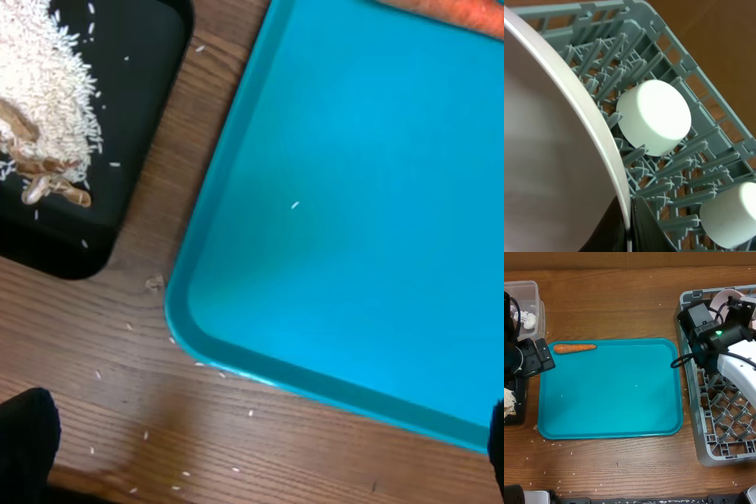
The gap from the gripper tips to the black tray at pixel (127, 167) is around 0.242 metres.
